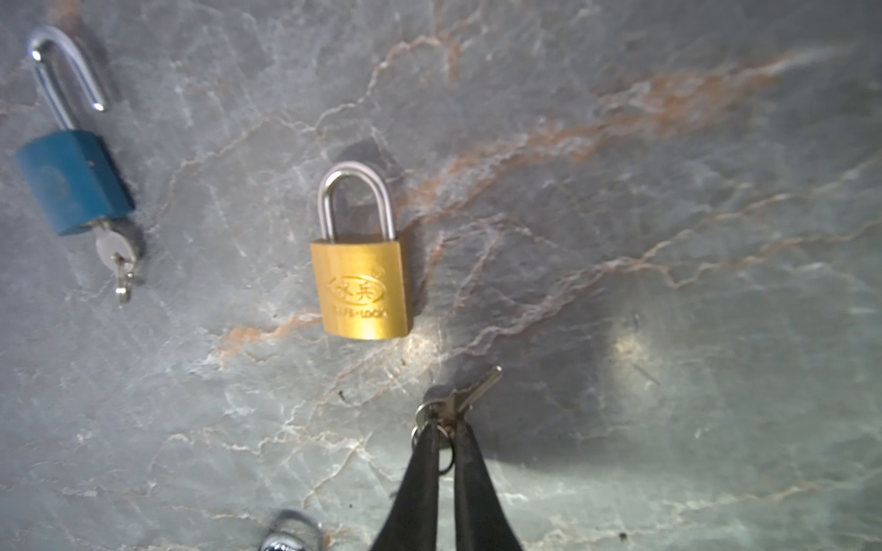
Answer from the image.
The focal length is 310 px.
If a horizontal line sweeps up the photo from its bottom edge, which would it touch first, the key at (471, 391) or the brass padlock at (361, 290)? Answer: the key
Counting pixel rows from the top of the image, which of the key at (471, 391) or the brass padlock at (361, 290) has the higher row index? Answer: the key
